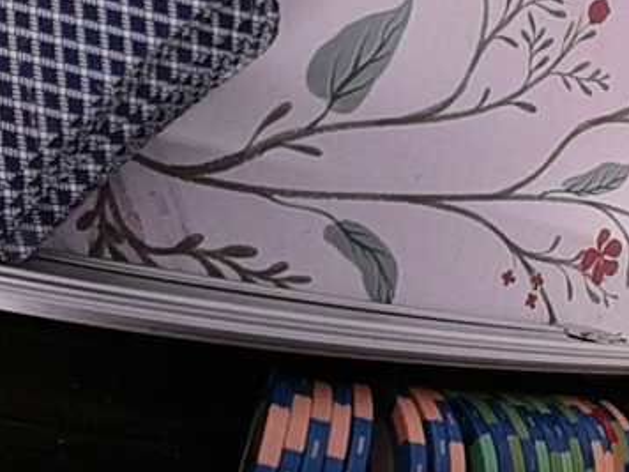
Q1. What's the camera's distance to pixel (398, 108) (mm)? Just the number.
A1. 126

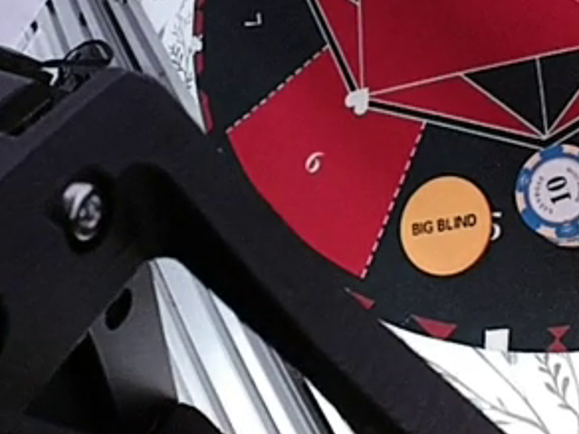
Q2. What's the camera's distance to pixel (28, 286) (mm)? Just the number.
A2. 71

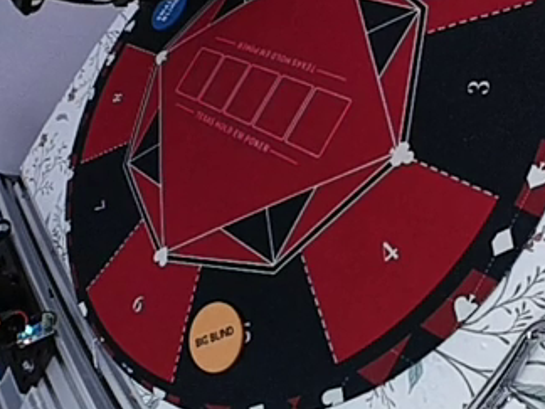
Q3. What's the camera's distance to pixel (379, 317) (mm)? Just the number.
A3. 321

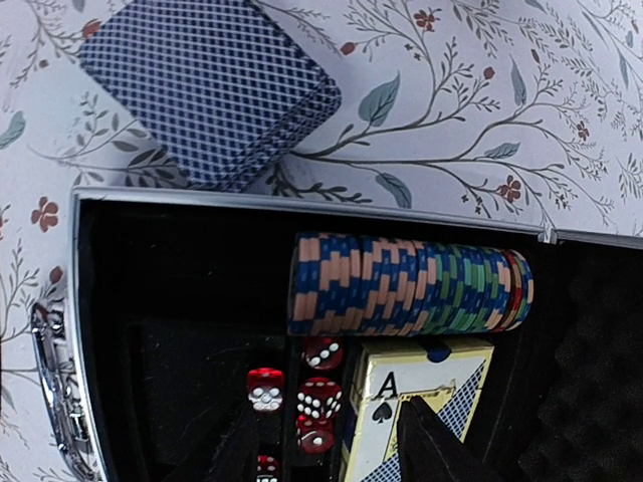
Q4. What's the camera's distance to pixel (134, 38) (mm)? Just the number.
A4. 104

